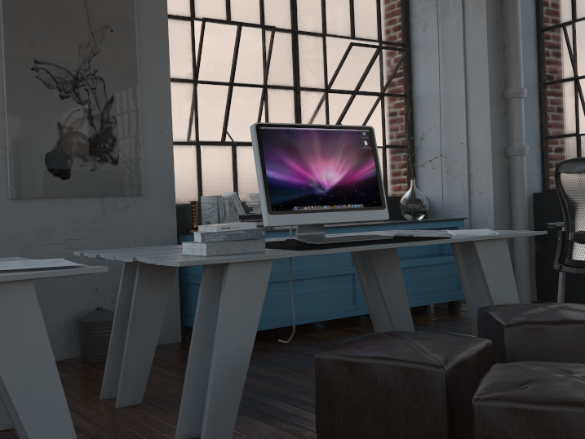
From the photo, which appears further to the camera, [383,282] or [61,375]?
[383,282]

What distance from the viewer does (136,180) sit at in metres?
4.57

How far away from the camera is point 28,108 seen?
416 centimetres

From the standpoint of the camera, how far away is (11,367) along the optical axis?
2.20 m

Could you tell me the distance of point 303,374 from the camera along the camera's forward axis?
3.73 meters

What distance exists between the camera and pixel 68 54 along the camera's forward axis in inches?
170

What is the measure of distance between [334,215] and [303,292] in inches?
60.4

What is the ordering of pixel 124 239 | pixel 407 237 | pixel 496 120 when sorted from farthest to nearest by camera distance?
pixel 496 120, pixel 124 239, pixel 407 237

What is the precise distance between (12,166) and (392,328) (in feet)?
7.87

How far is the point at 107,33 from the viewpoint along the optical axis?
4460 millimetres

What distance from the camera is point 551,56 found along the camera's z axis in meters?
6.12

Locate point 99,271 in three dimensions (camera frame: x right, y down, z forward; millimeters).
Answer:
(-626, 168, 2309)

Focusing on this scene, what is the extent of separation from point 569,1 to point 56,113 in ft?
13.7

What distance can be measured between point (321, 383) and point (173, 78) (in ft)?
10.8

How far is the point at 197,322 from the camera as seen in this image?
9.10 feet

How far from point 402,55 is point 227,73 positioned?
1596 millimetres

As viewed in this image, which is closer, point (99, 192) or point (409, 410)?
point (409, 410)

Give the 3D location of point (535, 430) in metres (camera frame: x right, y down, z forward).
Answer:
(0.57, 0.49, 1.73)

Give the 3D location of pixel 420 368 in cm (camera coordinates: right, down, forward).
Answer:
(37, 44, 215)

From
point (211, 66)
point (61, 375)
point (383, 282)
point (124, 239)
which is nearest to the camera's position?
point (61, 375)

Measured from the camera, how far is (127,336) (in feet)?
10.6

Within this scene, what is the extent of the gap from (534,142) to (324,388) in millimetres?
4436

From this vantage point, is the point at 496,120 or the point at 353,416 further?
the point at 496,120
